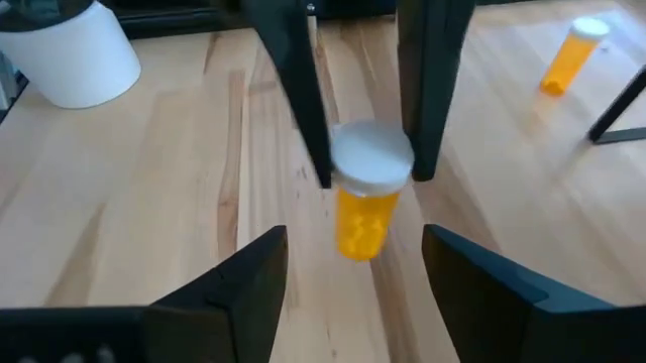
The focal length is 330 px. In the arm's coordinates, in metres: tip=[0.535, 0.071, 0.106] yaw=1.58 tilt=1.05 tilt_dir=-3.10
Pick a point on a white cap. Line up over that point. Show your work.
White cap: pixel (373, 156)
Going straight down, the gripper lands at: (357, 326)
Gap right in the image: about 0.004 m
Gap up in the image: about 0.017 m
Image right, in the arm's axes = (cos(yaw), sin(yaw)) = (cos(1.58), sin(1.58)) = (-0.009, 1.000)
Image up, in the arm's axes = (-sin(yaw), cos(yaw)) = (-1.000, -0.009)
Move = gap right * image right + gap up * image up = 0.004 * (-0.009, 1.000) + 0.017 * (-1.000, -0.009) = (-0.017, 0.004) m
New position = tip + move = (0.535, 0.071) + (-0.017, 0.004) = (0.518, 0.075) m
Distance to move = sqrt((-0.017)^2 + 0.004^2) = 0.017 m
Already lined up (within 0.02 m)? 0.017 < 0.02, so yes
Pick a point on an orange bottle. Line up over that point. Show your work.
Orange bottle: pixel (588, 30)
Going straight down, the gripper lands at: (357, 326)
Gap right in the image: about 0.194 m
Gap up in the image: about 0.204 m
Image right, in the arm's axes = (cos(yaw), sin(yaw)) = (cos(1.58), sin(1.58)) = (-0.009, 1.000)
Image up, in the arm's axes = (-sin(yaw), cos(yaw)) = (-1.000, -0.009)
Move = gap right * image right + gap up * image up = 0.194 * (-0.009, 1.000) + 0.204 * (-1.000, -0.009) = (-0.206, 0.192) m
New position = tip + move = (0.535, 0.071) + (-0.206, 0.192) = (0.329, 0.263) m
Distance to move = sqrt((-0.206)^2 + 0.192^2) = 0.282 m
Already lined up (within 0.02 m)? 0.282 >= 0.02, so no
